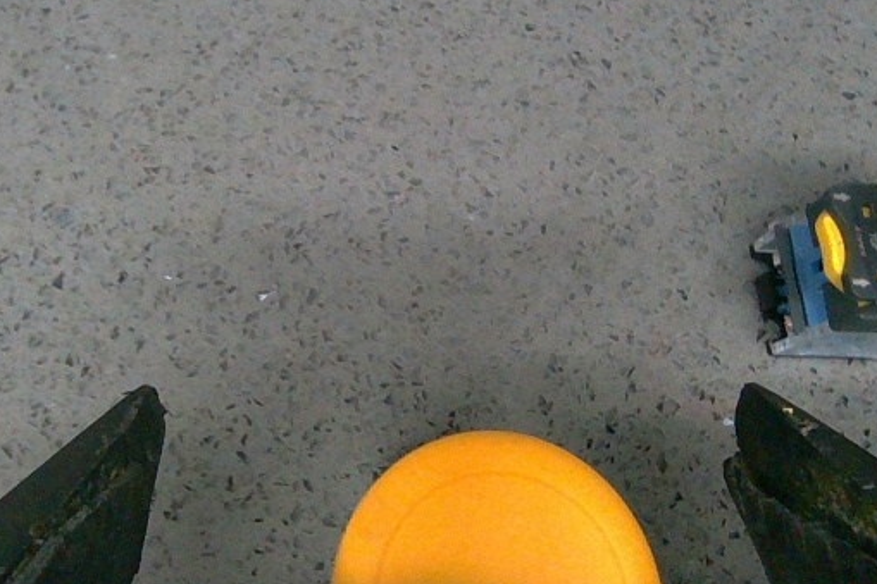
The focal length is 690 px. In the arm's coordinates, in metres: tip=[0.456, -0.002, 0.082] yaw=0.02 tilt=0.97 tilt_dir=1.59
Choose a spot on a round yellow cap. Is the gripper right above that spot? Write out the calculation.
Round yellow cap: at (495, 545)
Going straight down, the gripper lands at: (411, 457)
Error right in the picture ≈ 0.006 m
Error up in the picture ≈ -0.021 m
Picture right, in the arm's axes = (cos(yaw), sin(yaw)) = (cos(0.02), sin(0.02)) = (1.000, 0.020)
Picture up, in the arm's axes = (-sin(yaw), cos(yaw)) = (-0.020, 1.000)
Move = error right · picture right + error up · picture up = 0.006 · (1.000, 0.020) + (-0.021) · (-0.020, 1.000) = (0.006, -0.021) m
New position = tip + move = (0.456, -0.002) + (0.006, -0.021) = (0.462, -0.023) m
Distance to move = √(0.006² + (-0.021)²) = 0.022 m
Lined up (within 0.02 m)? 0.022 ≥ 0.02, so no
